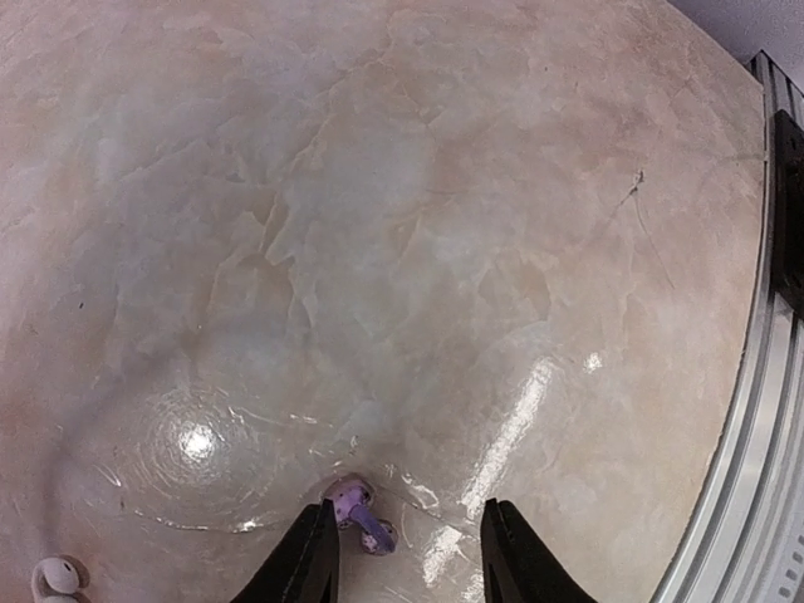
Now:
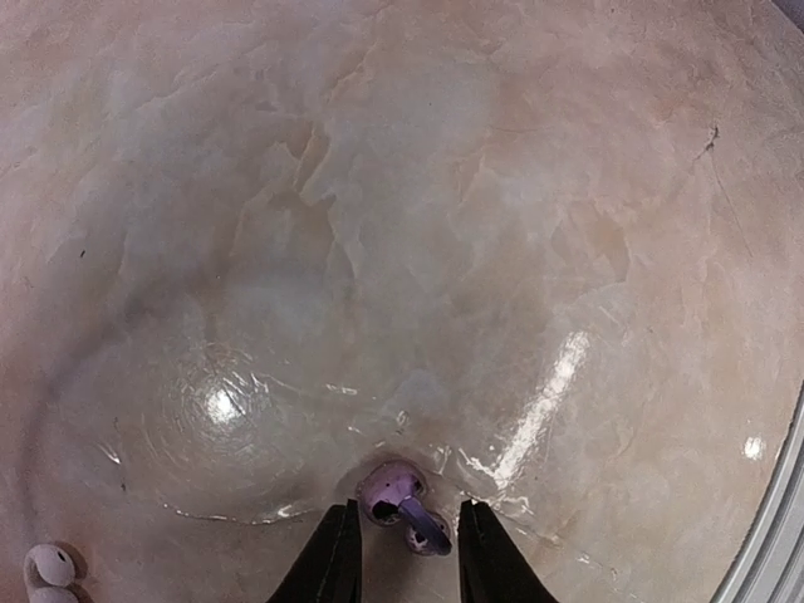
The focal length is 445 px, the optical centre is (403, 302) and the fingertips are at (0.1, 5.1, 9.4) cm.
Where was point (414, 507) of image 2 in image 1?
[364, 513]
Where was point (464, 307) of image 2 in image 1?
[403, 348]
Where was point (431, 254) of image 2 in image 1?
[375, 304]
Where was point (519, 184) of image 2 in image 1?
[451, 240]
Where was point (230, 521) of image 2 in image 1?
[214, 531]
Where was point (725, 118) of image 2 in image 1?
[652, 162]
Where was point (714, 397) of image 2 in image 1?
[637, 416]
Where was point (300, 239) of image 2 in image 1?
[266, 294]
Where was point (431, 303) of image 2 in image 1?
[375, 346]
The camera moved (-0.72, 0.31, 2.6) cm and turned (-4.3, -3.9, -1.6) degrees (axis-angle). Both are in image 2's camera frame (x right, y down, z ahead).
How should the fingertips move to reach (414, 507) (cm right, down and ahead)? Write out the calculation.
In image 1: (364, 513)
Lens distortion: too large to triangulate
Depth ≈ 10.2 cm
Right of the camera ≈ 0.3 cm
Down from the camera ≈ 5.1 cm
Offset = (right, down, depth) - fingertips = (0.3, 5.1, 10.2) - (0.1, 5.1, 9.4) = (0.2, 0.0, 0.8) cm
Between the fingers? maybe
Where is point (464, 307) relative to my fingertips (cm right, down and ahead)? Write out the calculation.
In image 1: (403, 348)
Lens distortion: small
With the camera's turn undone = (403, 348) rotated by (4.3, 3.9, 1.6) degrees = (432, 315)
Disparity in x = 432 - 464 = -32 px
Pixels from centre = 432 - 403 = 29 px
Depth = (focal length × move right - pixels from centre × move ahead) / disparity = (445 × (-0.72) - 29 × 2.6) / (-32) = (-320.4 - 75.4) / (-32) = -395.8 / (-32) = 12.4 cm
Right of the camera = (x - centre x) × depth / focal length = (464 - 403) × 12.4 / 445 = 1.7 cm
Down from the camera = (y - centre y) × depth / focal length = (307 - 302) × 12.4 / 445 = 0.1 cm
Offset = (right, down, depth) - fingertips = (1.7, 0.1, 12.4) - (0.1, 5.1, 9.4) = (1.6, -5.0, 3.0) cm
Between the fingers? no
